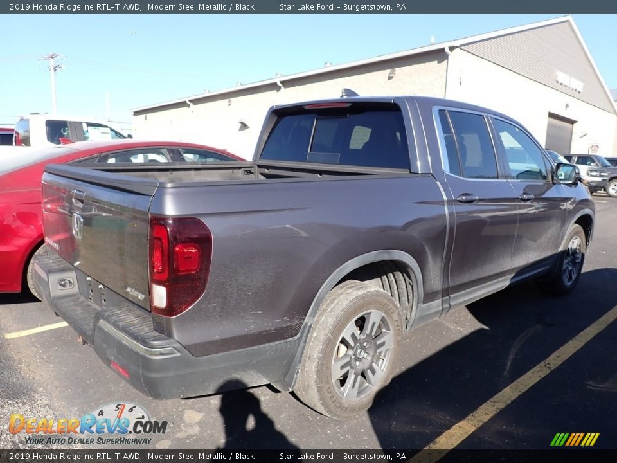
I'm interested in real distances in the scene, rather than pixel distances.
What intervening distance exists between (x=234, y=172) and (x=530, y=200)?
265 centimetres

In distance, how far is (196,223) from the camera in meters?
1.96

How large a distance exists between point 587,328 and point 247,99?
21.6 metres

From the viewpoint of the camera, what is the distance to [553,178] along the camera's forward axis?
4.42 meters

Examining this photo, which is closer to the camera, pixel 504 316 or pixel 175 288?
pixel 175 288

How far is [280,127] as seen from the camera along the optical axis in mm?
4195

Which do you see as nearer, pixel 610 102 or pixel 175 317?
pixel 175 317

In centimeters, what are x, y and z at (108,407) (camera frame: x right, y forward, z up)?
(-125, 282, -109)

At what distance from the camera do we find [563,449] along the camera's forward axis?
2.58m

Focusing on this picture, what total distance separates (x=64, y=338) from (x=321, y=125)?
109 inches

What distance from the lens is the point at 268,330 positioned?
2258 millimetres

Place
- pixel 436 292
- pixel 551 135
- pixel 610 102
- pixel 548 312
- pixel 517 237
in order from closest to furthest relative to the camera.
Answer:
pixel 436 292, pixel 517 237, pixel 548 312, pixel 551 135, pixel 610 102

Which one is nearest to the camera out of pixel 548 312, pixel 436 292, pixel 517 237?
pixel 436 292

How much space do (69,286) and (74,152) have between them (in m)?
2.11

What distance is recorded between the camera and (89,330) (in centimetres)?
245

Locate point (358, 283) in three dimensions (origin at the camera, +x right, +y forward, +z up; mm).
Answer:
(302, 2744, -313)

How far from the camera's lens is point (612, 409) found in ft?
9.65

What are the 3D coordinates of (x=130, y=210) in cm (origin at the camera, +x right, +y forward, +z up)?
(-82, 210, 10)

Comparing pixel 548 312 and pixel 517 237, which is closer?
pixel 517 237

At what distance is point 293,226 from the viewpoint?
7.31 feet

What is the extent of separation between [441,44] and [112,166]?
1407cm

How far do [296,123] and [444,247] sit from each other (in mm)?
1757

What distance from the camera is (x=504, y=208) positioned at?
3.64 meters
